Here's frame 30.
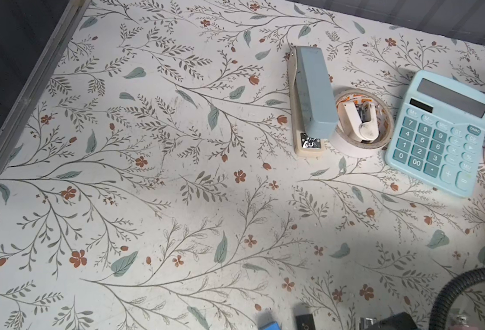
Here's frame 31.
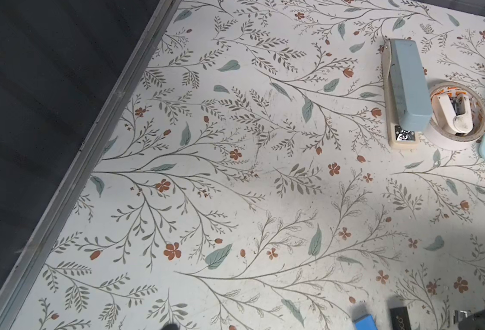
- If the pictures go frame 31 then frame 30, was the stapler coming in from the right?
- Yes
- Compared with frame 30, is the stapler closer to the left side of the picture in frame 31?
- No
